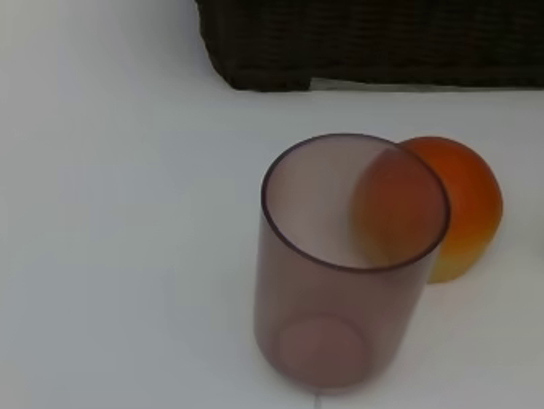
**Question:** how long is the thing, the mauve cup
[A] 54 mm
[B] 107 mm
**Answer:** [B] 107 mm

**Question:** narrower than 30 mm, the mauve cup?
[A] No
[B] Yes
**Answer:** [A] No

